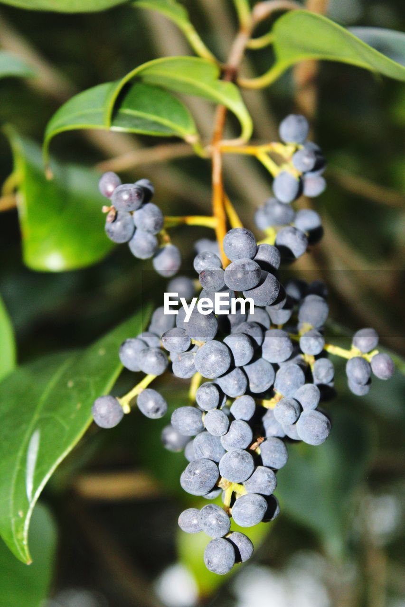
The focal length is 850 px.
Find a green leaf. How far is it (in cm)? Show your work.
Position in the image: (127, 114)
Edges: (53, 114), (188, 112)
Size in pixels = √((188 - 53)² + (114 - 112)²) = 135 px
Real size ≈ 2.7 cm
Depth = focal length × real size / size in pixels = 850 × 2.7 / 135 = 17.0 cm
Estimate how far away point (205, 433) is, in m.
0.14
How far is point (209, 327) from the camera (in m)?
0.14
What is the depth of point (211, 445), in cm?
13.6
